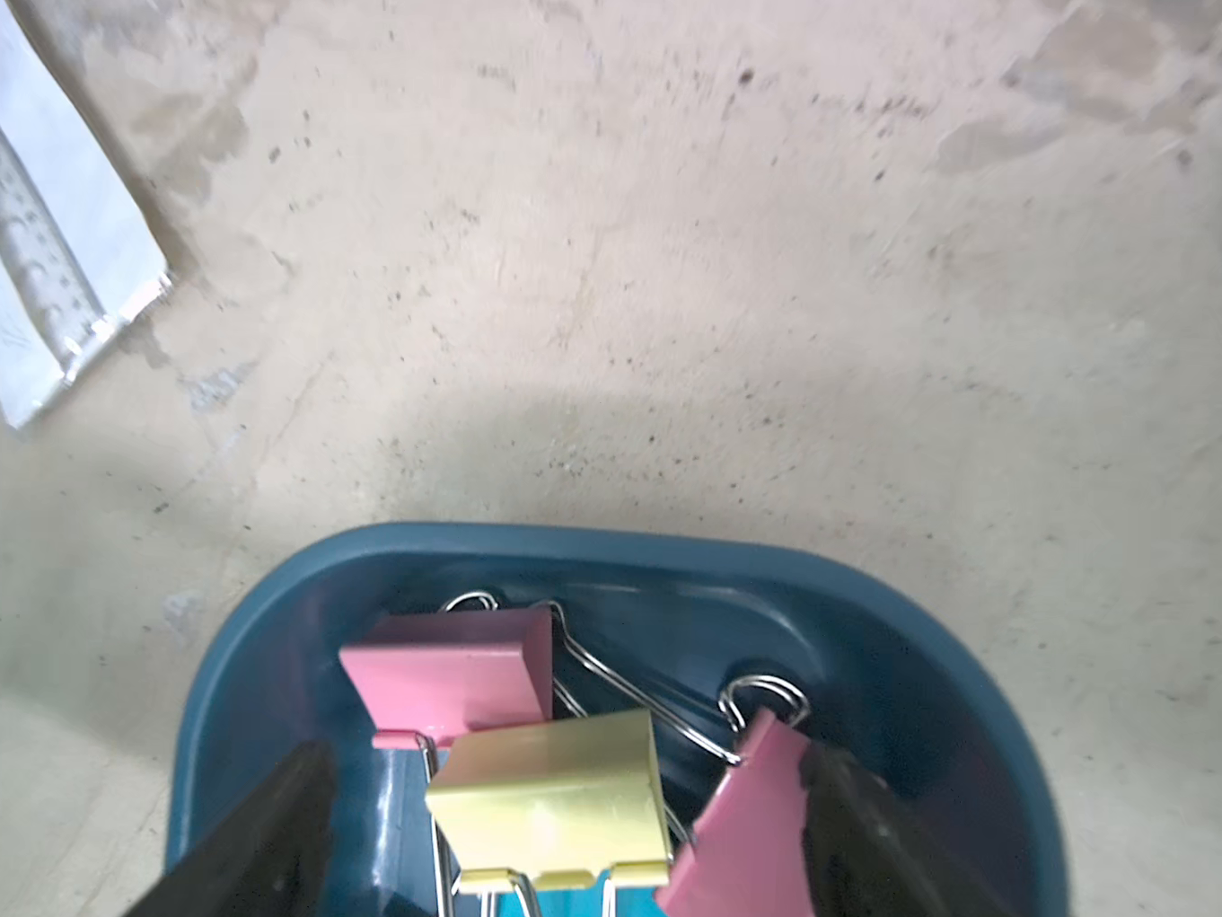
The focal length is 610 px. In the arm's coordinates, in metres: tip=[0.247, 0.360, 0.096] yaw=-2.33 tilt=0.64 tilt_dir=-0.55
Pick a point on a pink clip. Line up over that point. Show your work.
Pink clip: pixel (447, 675)
Going straight down, the gripper lands at: (611, 679)
Error right in the image ~ -0.039 m
Error up in the image ~ 0.005 m
Image right, in the arm's axes = (cos(yaw), sin(yaw)) = (cos(-2.33), sin(-2.33)) = (-0.688, -0.725)
Image up, in the arm's axes = (-sin(yaw), cos(yaw)) = (0.725, -0.688)
Move = error right * image right + error up * image up = -0.039 * (-0.688, -0.725) + 0.005 * (0.725, -0.688) = (0.030, 0.025) m
New position = tip + move = (0.247, 0.360) + (0.030, 0.025) = (0.277, 0.385) m
Length of the move = sqrt(0.030**2 + 0.025**2) = 0.039 m
Lined up before the move (within 0.02 m)? 0.039 >= 0.02, so no
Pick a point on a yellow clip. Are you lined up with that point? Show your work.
Yellow clip: pixel (543, 798)
Going straight down, the gripper lands at: (611, 679)
Error right in the image ~ -0.013 m
Error up in the image ~ -0.019 m
Image right, in the arm's axes = (cos(yaw), sin(yaw)) = (cos(-2.33), sin(-2.33)) = (-0.688, -0.725)
Image up, in the arm's axes = (-sin(yaw), cos(yaw)) = (0.725, -0.688)
Move = error right * image right + error up * image up = -0.013 * (-0.688, -0.725) + (-0.019) * (0.725, -0.688) = (-0.005, 0.022) m
New position = tip + move = (0.247, 0.360) + (-0.005, 0.022) = (0.242, 0.382) m
Length of the move = sqrt((-0.005)**2 + 0.022**2) = 0.023 m
Lined up (within 0.02 m)? 0.023 >= 0.02, so no
